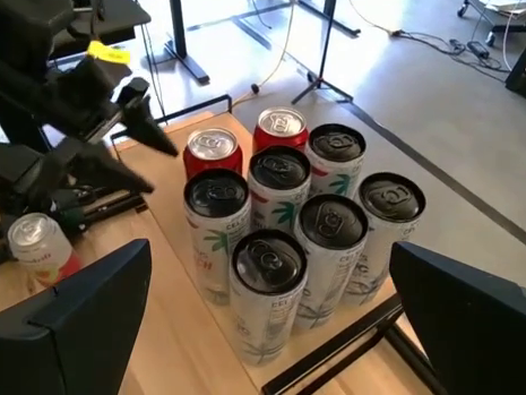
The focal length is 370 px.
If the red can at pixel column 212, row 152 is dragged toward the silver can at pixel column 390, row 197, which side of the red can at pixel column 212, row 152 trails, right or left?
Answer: Left
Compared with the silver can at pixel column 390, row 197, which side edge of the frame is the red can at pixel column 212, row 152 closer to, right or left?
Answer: Left
